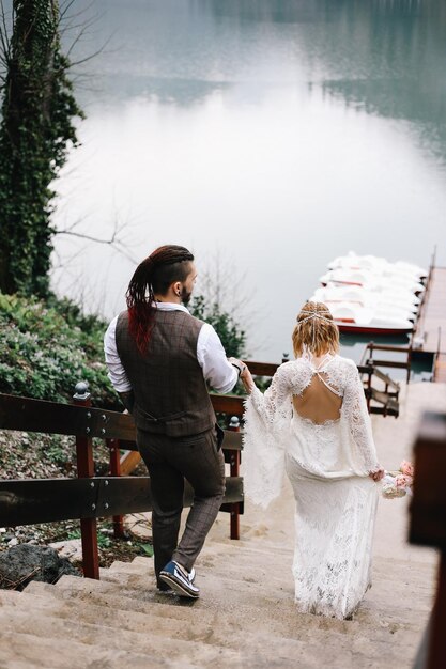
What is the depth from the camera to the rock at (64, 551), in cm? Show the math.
Edge pixels: (48, 544), (81, 544)
Physical size across the view: about 16.5 cm
Size in pixels = 81 - 48 = 33 px
Focal length: about 900 px
Depth = focal length * physical size / size in pixels = 900 * 16.5 / 33 = 450.0 cm
